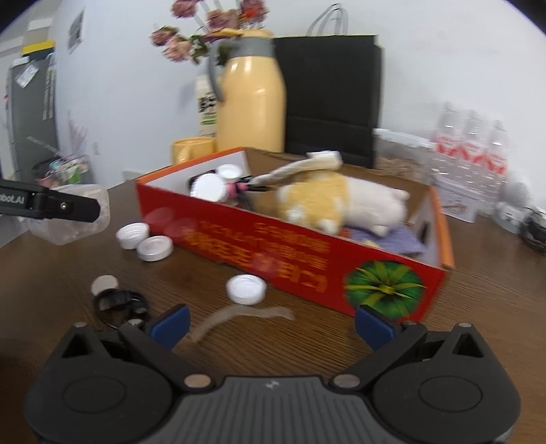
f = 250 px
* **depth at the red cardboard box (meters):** 0.18
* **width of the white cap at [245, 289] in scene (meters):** 0.03
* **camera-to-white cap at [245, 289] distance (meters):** 0.21
